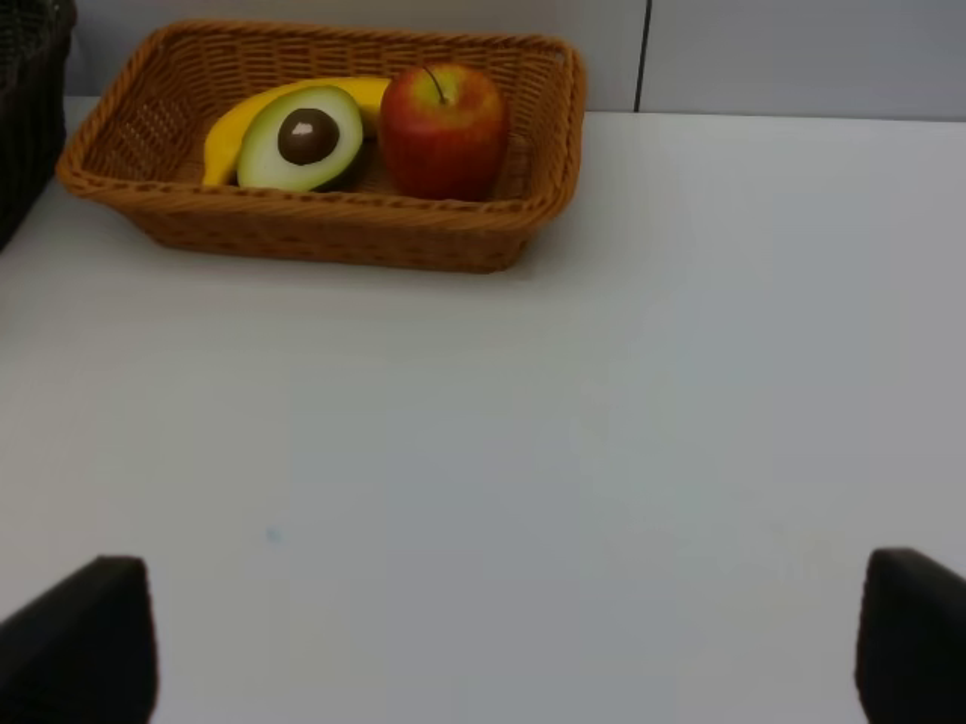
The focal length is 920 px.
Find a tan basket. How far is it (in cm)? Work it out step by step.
Location: (132, 159)
Opposite edges: (79, 132), (578, 158)
Size in the image = sqrt((578 - 79)**2 + (158 - 132)**2) = 500 px
Actual size ~ 29.7 cm
Distance from the camera = focal length * actual size / size in the image = 920 * 29.7 / 500 = 54.6 cm
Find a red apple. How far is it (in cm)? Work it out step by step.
Location: (444, 113)
Opposite edges: (379, 128), (507, 134)
Size in the image = sqrt((507 - 379)**2 + (134 - 128)**2) = 128 px
Actual size ~ 7.8 cm
Distance from the camera = focal length * actual size / size in the image = 920 * 7.8 / 128 = 56.1 cm
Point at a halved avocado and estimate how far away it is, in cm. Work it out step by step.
Location: (304, 142)
Opposite edges: (243, 138), (363, 138)
Size in the image = 363 - 243 = 120 px
Actual size ~ 7.5 cm
Distance from the camera = focal length * actual size / size in the image = 920 * 7.5 / 120 = 57.5 cm
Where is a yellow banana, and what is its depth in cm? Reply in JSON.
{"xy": [222, 144], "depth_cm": 60.4}
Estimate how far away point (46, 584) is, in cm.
42.4
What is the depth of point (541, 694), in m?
0.396
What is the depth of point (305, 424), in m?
0.490
